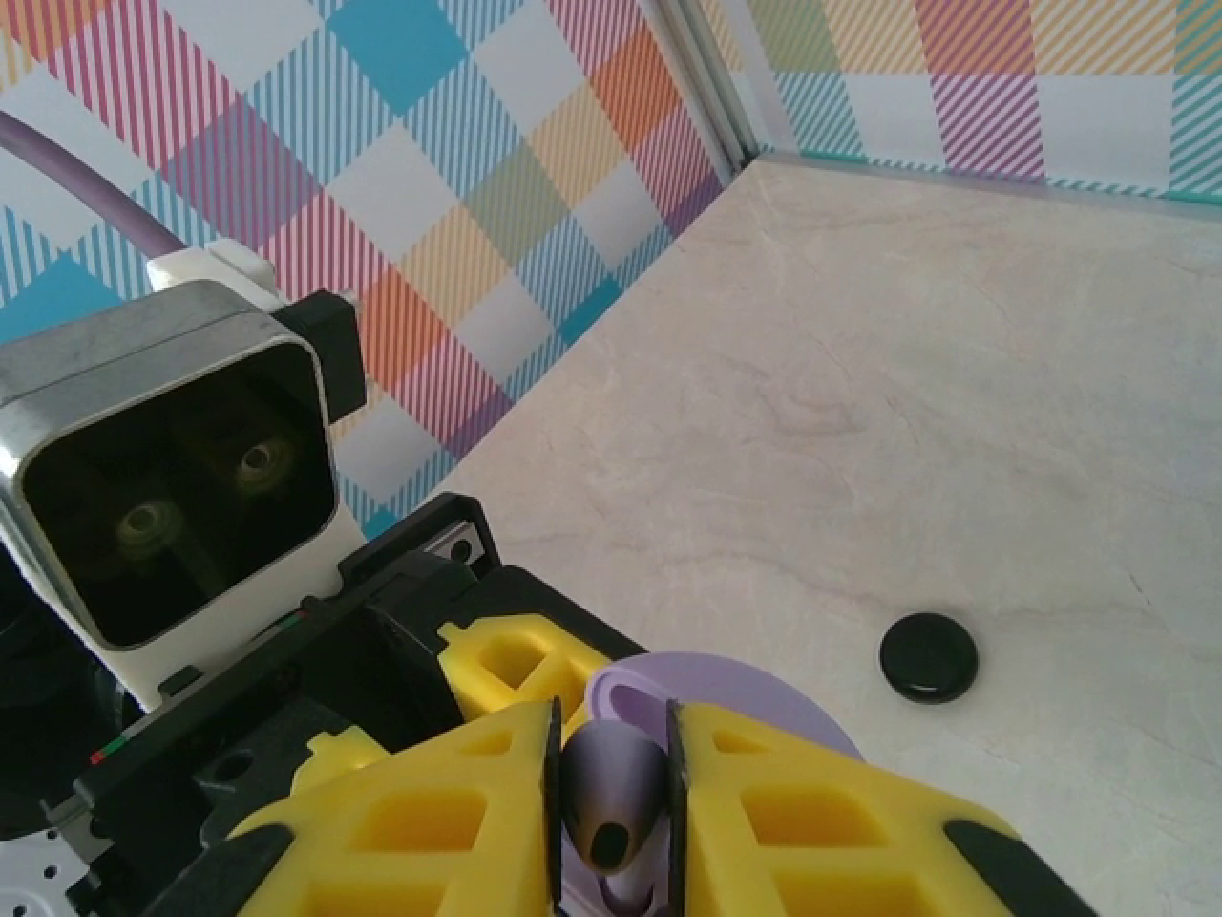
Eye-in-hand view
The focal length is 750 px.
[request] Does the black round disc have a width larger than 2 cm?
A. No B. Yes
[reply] B.
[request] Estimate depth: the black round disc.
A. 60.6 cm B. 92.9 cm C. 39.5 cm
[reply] C.
